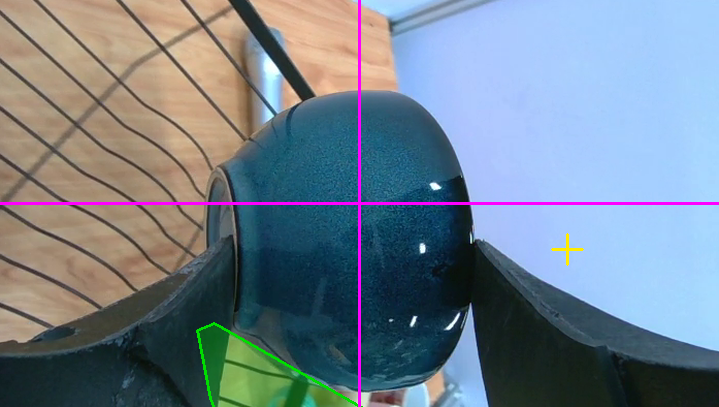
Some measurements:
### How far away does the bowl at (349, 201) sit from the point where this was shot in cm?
The camera sees the bowl at (349, 201) at a depth of 13.2 centimetres.

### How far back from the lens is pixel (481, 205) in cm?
From where the picture was taken, pixel (481, 205) is about 83.9 centimetres away.

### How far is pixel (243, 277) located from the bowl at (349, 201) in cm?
The direct distance between pixel (243, 277) and the bowl at (349, 201) works out to 4.0 centimetres.

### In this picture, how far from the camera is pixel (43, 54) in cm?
The camera's distance to pixel (43, 54) comes out to 33.6 centimetres.

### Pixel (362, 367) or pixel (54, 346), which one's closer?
Of pixel (54, 346) and pixel (362, 367), nearest the camera position is pixel (54, 346).

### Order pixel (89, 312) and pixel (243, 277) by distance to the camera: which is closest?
Checking pixel (89, 312) against pixel (243, 277), the one with less depth is pixel (243, 277).

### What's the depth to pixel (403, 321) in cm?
Pixel (403, 321) has a depth from the camera of 13.2 centimetres.

